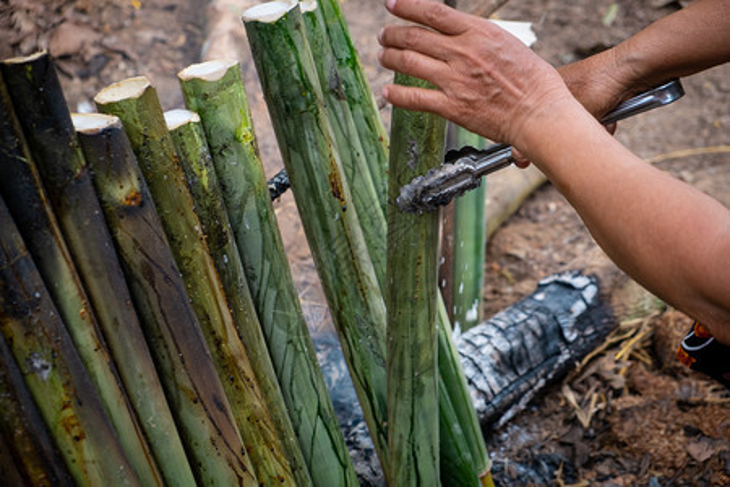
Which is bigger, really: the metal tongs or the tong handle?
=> the metal tongs
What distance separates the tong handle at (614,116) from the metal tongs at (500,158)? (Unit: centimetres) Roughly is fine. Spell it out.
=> twelve centimetres
